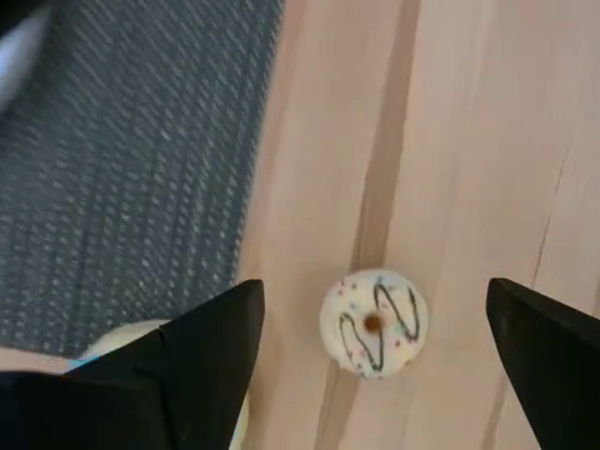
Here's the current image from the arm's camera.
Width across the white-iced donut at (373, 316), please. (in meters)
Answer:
0.05
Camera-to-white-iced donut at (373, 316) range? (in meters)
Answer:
0.18
